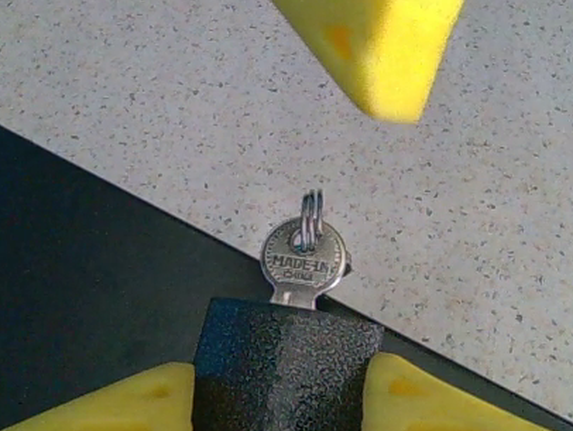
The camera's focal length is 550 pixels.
gripper-frame in-plane gripper move to the key (centimeters): 0.6 to the right, 1.4 up
gripper lateral delta to the padlock (centimeters): 0.2 to the right
the padlock distance from viewpoint (centimeters): 8.5
